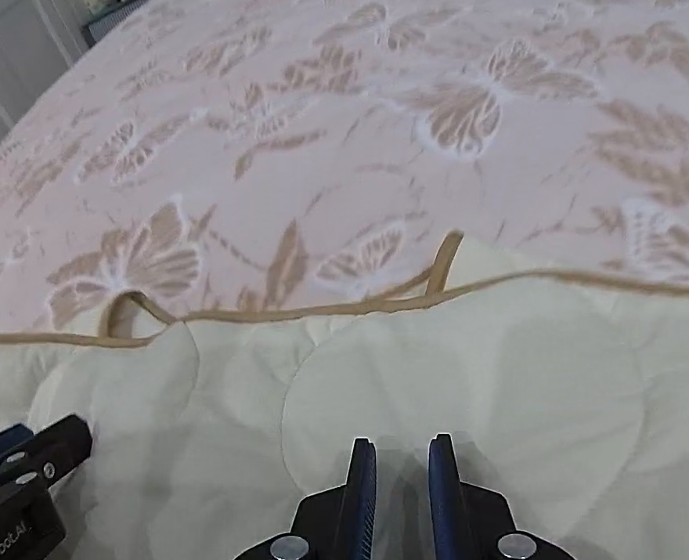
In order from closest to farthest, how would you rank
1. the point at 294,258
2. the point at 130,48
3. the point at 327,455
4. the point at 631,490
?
the point at 631,490
the point at 327,455
the point at 294,258
the point at 130,48

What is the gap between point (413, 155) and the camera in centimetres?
28.2

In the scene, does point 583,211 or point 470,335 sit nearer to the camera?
point 470,335

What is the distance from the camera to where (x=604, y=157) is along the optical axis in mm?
242

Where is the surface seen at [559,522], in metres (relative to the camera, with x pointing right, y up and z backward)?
(0.051, -0.058, -0.097)

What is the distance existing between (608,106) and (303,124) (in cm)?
21.3

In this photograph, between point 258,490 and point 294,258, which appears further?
point 294,258

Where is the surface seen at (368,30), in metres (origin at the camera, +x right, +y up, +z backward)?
(0.017, 0.253, -0.444)

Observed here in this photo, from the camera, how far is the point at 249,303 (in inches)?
9.52

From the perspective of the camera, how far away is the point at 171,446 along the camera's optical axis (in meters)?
0.144

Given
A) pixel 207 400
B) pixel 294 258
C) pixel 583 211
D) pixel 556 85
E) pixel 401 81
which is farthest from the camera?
pixel 401 81

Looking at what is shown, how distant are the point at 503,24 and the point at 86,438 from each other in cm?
44.5

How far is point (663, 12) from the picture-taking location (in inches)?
14.44

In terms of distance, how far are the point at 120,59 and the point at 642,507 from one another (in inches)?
33.94

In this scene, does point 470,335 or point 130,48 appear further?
point 130,48

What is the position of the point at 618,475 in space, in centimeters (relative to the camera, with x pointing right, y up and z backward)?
(6.7, -4.7, -9.9)

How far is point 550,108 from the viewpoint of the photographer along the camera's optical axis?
283mm

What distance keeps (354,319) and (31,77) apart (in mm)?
1762

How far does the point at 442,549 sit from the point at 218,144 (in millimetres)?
345

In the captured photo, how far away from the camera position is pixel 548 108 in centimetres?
28.4

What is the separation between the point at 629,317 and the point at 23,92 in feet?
5.873

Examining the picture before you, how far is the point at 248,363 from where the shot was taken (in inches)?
6.28

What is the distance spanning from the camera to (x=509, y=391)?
4.84 inches
